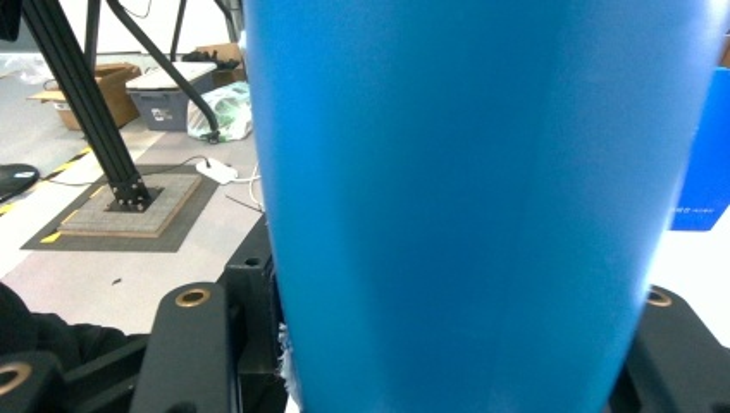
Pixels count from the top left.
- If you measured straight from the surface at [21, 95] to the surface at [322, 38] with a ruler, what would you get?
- 3818 millimeters
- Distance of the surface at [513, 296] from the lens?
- 53 millimeters
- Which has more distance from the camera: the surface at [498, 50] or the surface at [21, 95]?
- the surface at [21, 95]
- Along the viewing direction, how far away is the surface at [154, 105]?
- 2069 millimeters
